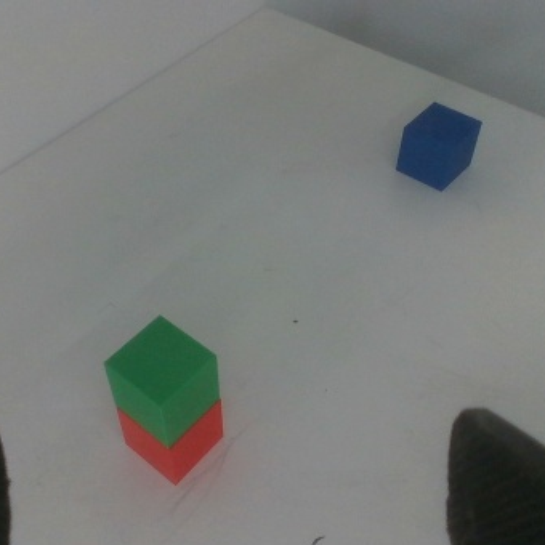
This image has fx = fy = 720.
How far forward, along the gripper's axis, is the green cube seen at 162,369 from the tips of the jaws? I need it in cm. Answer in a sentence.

Along where the gripper points, the separation between its tips and the green cube seen at 162,369 is 29.9 cm.

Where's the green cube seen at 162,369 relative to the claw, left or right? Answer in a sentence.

To center on the green cube seen at 162,369, the arm must translate left.

